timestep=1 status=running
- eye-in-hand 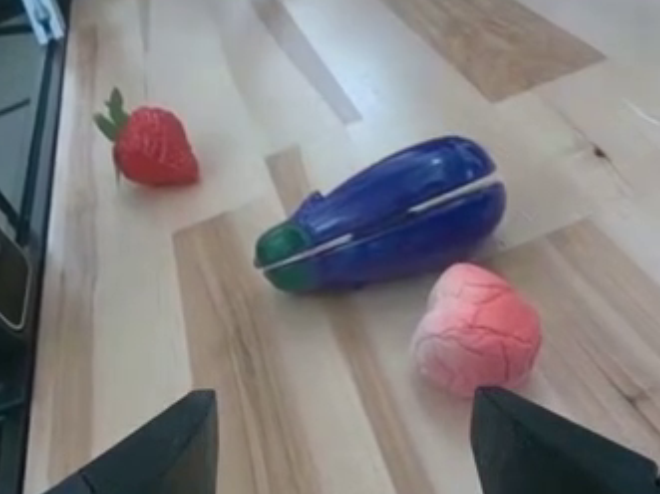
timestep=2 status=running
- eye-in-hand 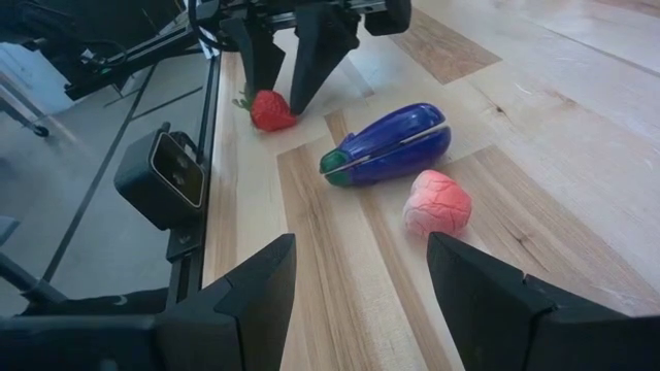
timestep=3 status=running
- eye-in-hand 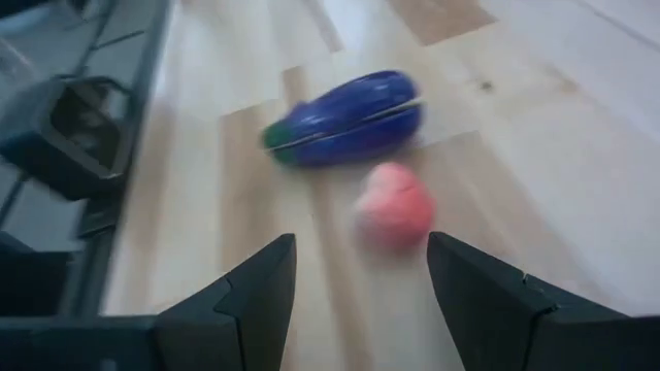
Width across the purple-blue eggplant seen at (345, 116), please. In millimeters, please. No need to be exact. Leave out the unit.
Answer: 34
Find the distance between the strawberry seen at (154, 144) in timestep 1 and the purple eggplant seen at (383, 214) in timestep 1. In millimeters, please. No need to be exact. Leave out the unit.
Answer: 120
